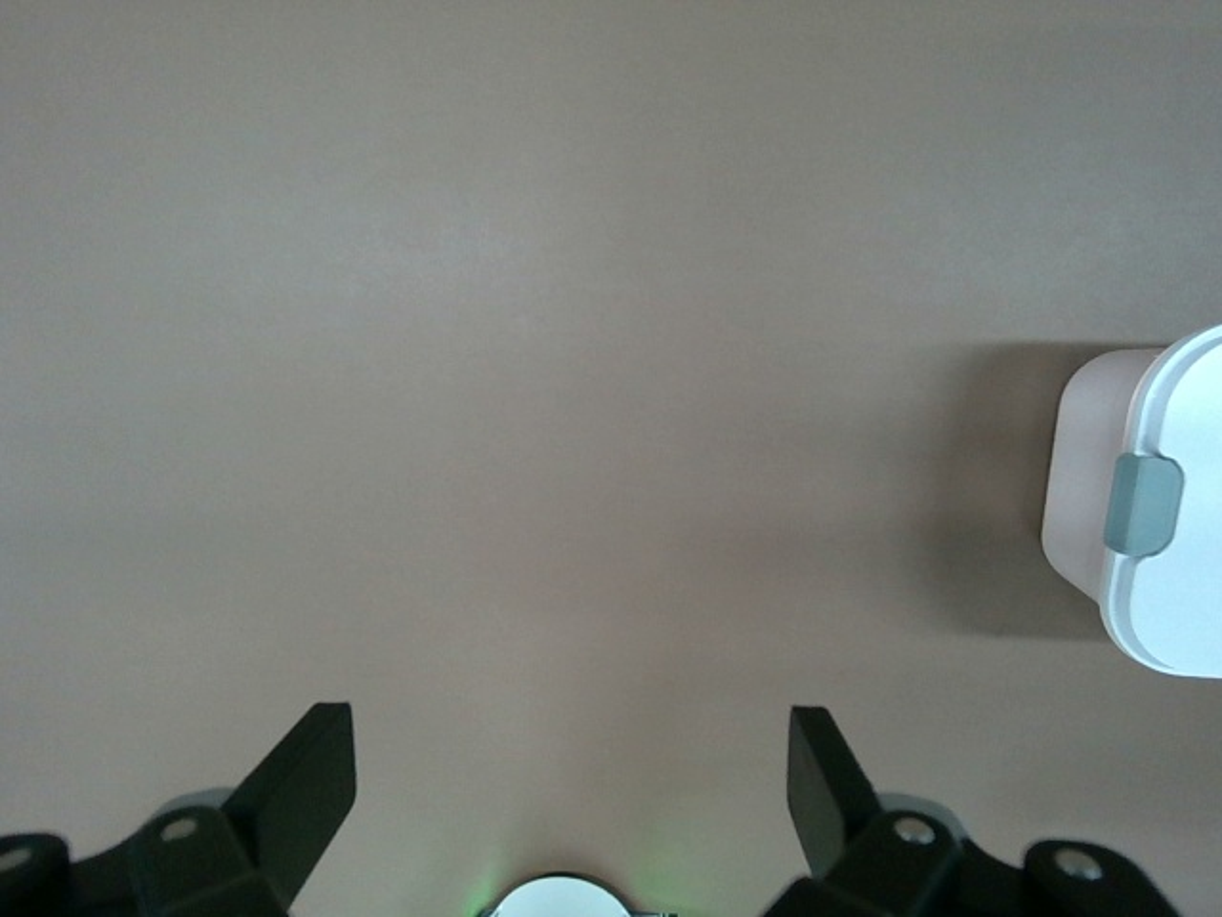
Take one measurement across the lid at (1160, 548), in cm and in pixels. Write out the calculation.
Actual size ≈ 20.9 cm
Edges: (1160, 356), (1160, 669)
Apparent size = 669 - 356 = 313 px
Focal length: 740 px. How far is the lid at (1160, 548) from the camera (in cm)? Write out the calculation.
Distance = focal length * actual size / apparent size = 740 * 20.9 / 313 = 49.4 cm
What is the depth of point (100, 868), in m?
0.10
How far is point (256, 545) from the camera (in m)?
0.66
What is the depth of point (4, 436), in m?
0.65
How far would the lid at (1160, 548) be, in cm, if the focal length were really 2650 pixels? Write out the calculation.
Distance = focal length * actual size / apparent size = 2650 * 20.9 / 313 = 176.9 cm
